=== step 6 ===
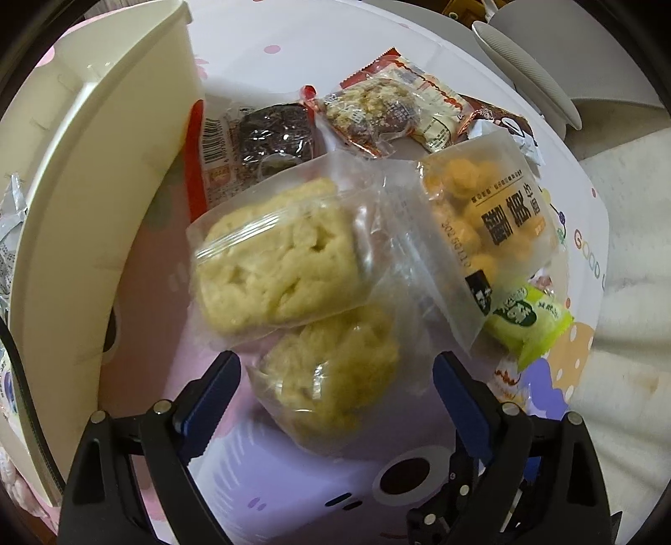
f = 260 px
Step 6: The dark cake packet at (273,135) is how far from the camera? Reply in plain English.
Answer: The dark cake packet at (273,135) sits about 10.6 centimeters away.
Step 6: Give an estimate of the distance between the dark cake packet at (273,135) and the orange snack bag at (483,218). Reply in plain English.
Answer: It comes to 10.2 centimeters.
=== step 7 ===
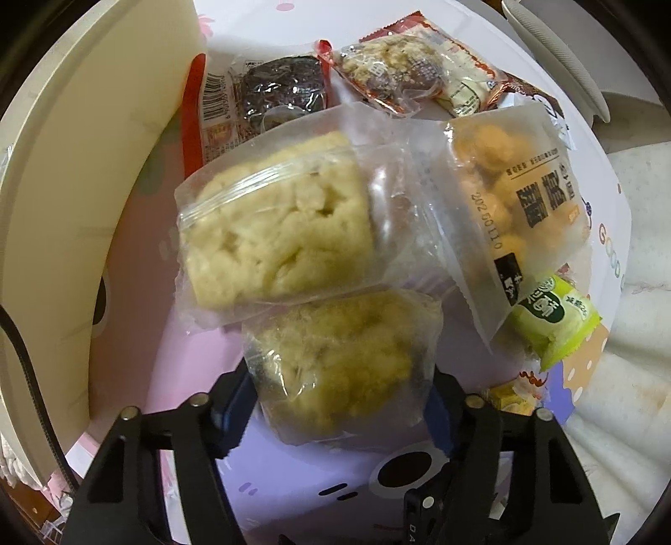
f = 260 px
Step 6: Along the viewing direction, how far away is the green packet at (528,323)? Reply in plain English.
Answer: Looks like 9.6 centimeters.
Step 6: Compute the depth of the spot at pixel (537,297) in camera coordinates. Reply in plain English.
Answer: It's roughly 10.3 centimeters from the lens.
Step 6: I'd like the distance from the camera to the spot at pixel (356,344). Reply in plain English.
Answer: 10.1 centimeters or so.
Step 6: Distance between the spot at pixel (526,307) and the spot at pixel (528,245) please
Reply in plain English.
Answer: About 3.1 centimeters.
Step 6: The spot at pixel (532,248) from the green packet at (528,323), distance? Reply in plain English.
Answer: roughly 3.8 centimeters
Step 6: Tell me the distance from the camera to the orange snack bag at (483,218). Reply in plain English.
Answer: The camera is 9.3 centimeters from the orange snack bag at (483,218).
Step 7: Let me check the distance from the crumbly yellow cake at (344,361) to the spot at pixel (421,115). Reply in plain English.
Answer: My estimate is 10.2 centimeters.
